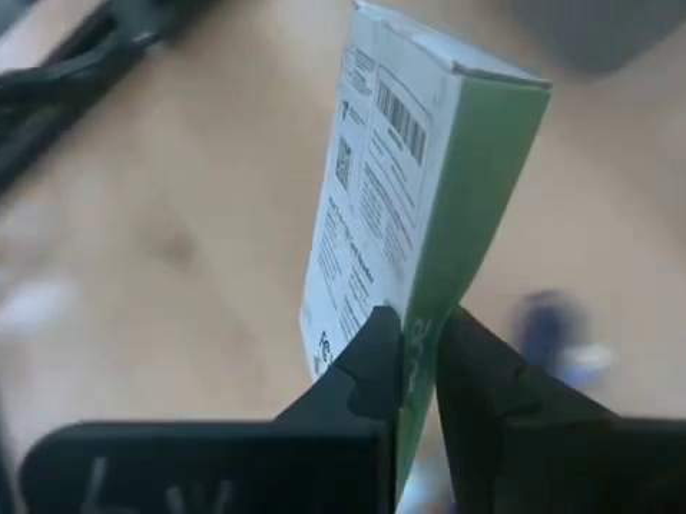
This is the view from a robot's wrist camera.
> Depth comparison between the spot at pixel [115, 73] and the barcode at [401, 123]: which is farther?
The spot at pixel [115, 73]
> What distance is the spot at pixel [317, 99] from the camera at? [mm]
~344 mm
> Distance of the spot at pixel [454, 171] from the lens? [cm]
~8.2 cm
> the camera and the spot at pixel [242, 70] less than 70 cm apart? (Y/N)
Y
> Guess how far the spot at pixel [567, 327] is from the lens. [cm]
~24.8 cm
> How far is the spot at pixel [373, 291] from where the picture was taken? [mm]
~110 mm
